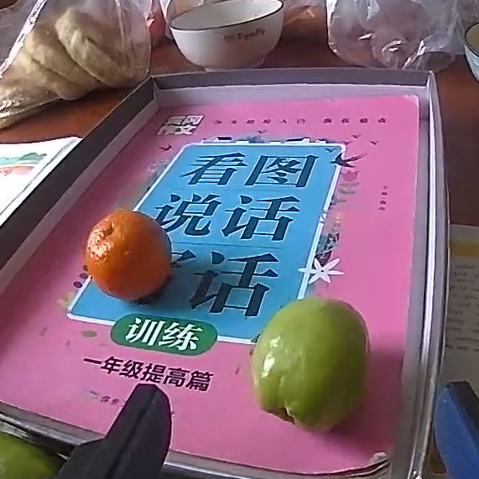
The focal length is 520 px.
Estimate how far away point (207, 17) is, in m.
0.506
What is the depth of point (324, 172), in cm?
30.9
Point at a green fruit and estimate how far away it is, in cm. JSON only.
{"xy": [309, 358], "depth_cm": 15.8}
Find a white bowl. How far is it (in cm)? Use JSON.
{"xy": [226, 33], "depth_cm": 43.0}
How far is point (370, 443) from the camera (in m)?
0.172
